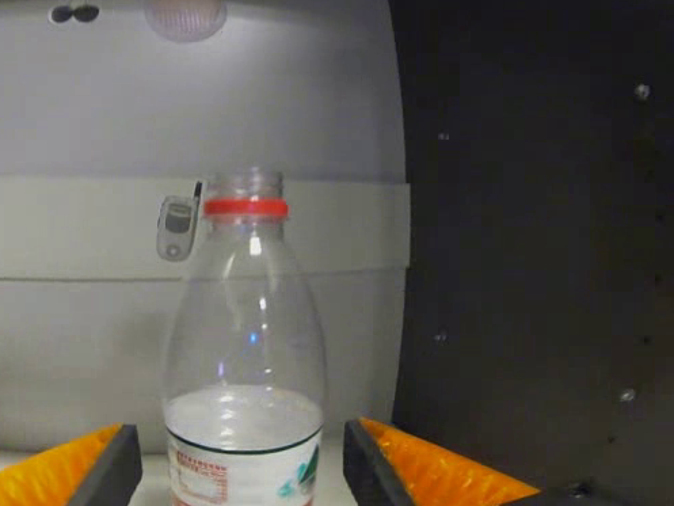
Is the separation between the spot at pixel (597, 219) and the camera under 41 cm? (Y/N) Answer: Y
